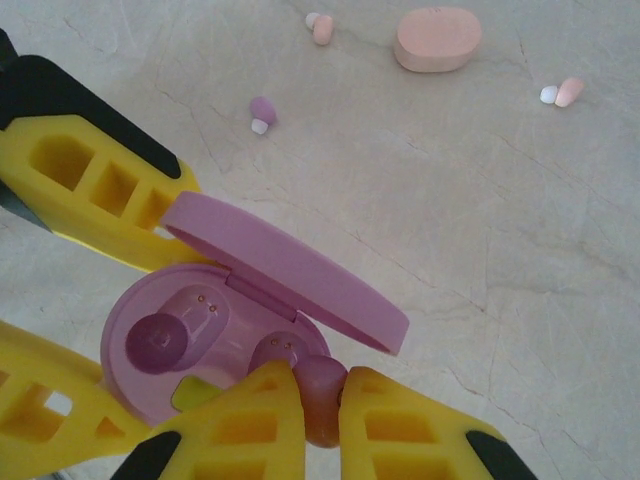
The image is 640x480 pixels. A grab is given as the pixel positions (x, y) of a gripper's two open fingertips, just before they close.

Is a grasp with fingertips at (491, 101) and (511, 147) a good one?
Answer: No

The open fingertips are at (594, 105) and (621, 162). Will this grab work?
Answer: No

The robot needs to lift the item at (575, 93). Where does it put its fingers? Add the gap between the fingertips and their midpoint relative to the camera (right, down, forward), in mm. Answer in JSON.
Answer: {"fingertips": [[550, 74], [567, 121]], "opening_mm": 38, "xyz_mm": [179, -105, 285]}

